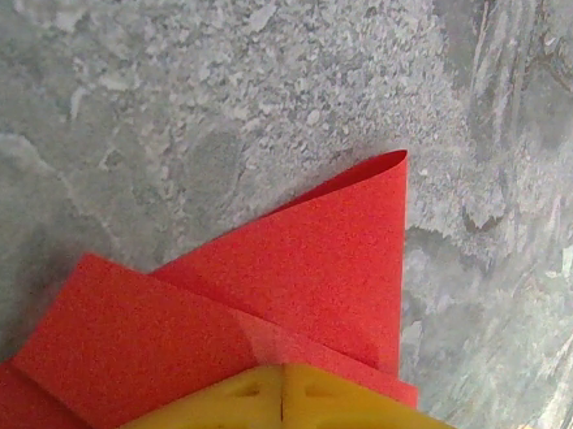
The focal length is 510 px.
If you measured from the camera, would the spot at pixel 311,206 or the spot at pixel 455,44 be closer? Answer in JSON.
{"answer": "spot at pixel 311,206"}

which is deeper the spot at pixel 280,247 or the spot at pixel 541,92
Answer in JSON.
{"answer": "spot at pixel 541,92"}

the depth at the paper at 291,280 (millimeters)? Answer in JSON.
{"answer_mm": 89}

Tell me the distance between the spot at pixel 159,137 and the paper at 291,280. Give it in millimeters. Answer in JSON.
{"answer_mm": 37}

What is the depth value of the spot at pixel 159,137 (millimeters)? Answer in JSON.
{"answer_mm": 65}

